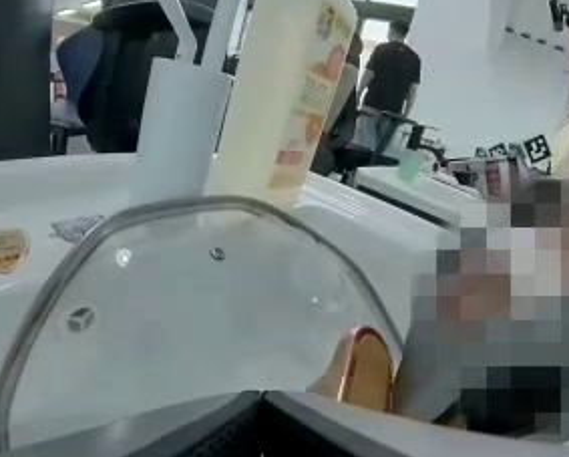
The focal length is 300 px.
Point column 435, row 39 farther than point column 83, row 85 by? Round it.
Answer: My estimate is 3.21 meters.
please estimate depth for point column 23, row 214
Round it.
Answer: Point column 23, row 214 sits about 0.16 meters away.
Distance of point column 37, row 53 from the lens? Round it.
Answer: 0.28 meters from the camera.
